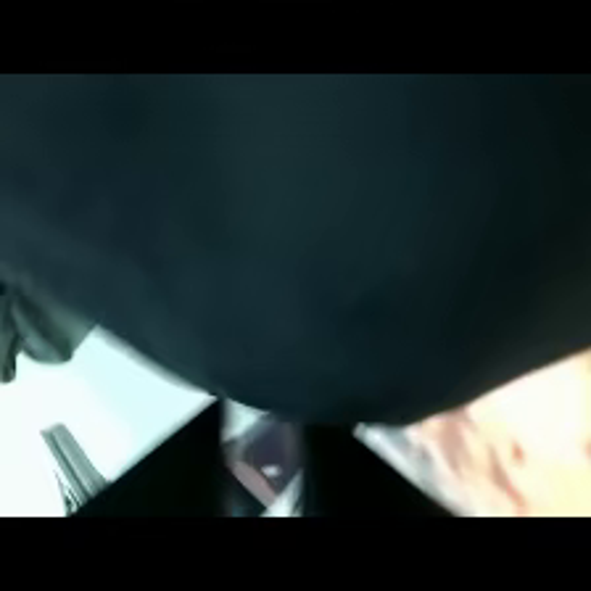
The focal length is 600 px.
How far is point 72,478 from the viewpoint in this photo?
660mm

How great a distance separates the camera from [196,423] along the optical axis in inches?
6.61

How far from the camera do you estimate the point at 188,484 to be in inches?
5.42

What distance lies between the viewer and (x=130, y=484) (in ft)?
0.432

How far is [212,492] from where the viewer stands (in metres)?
0.168
